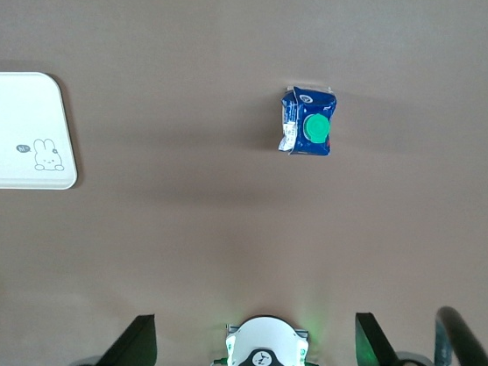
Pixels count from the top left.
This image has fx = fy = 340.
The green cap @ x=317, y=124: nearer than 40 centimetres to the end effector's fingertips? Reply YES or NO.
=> YES.
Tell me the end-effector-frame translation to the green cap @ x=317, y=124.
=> Right 6.1 centimetres, then up 11.6 centimetres, then forward 26.0 centimetres.
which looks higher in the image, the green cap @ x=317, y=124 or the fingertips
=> The green cap @ x=317, y=124.
